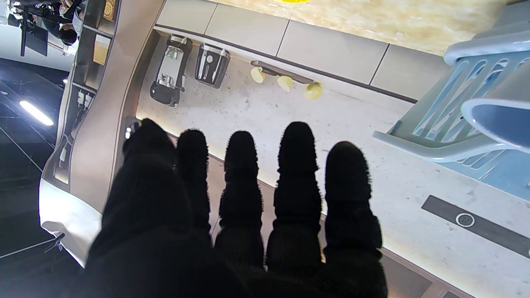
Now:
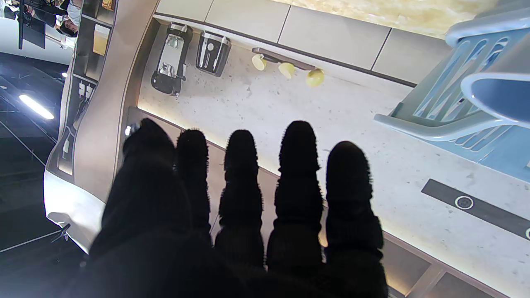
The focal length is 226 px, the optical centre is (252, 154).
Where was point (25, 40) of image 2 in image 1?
[27, 47]
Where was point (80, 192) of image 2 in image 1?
[75, 201]
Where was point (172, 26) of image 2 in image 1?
[172, 38]
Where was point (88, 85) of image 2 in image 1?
[87, 94]
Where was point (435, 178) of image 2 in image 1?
[436, 194]
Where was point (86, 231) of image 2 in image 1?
[81, 242]
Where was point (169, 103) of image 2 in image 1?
[168, 113]
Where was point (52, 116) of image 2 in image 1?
[51, 123]
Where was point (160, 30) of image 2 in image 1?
[159, 41]
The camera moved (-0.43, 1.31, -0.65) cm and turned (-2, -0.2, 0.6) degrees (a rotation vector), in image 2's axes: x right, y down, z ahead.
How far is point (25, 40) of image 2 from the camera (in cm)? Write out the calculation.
Match in image 1: (27, 47)
Lens distortion: too large to triangulate
Depth by eye ≈ 297.9 cm
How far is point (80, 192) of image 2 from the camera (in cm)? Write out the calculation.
Match in image 1: (75, 201)
Lens distortion: small
Corrected for the turn = (75, 201) rotated by (2, 0.2, -0.6) degrees = (78, 195)
Shift in y = 195 - 192 = 3 px, too small to triangulate
Depth by eye ≈ 101.4 cm
